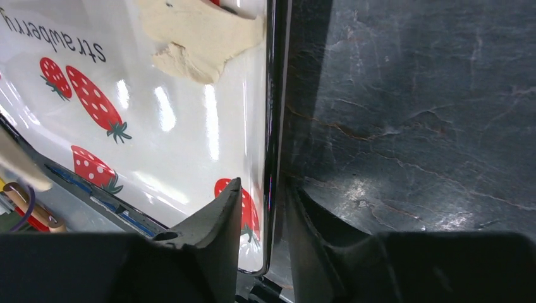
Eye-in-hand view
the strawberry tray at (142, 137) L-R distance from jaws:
8.8 centimeters to the left
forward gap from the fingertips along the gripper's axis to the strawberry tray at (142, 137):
5.1 centimeters
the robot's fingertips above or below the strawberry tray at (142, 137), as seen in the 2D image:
below
